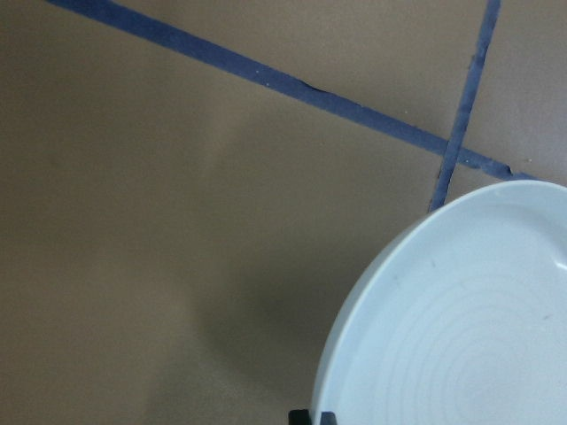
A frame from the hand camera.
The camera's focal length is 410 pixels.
How far does the plate at <461, 328> lie from the point of view of this shot? I need it in cm. Roughly is fine. Answer in a sentence.

The range from the camera to the plate at <461, 328> is 19 cm.

What's the camera depth reading for point <469, 112>? I need it in cm. Roughly is fine. Answer in a sentence.

As far as I can tell, point <469, 112> is 25 cm from the camera.

Let me know the depth of point <46, 384>. I need it in cm. Roughly is fine. Answer in a sentence.

In camera coordinates, point <46, 384> has a depth of 18 cm.

How much is the distance from the plate at <461, 328> to point <500, 258>? I need it in cm. Roughly is fine. Answer in a sentence.

The distance of the plate at <461, 328> from point <500, 258> is about 4 cm.

From the camera, how far is point <500, 258>? I need it in cm. Roughly is fine. Answer in a sentence.

The camera sees point <500, 258> at a depth of 19 cm.

Is point <218, 299> more than 10 cm from where the picture was taken? (Y/N)

Y

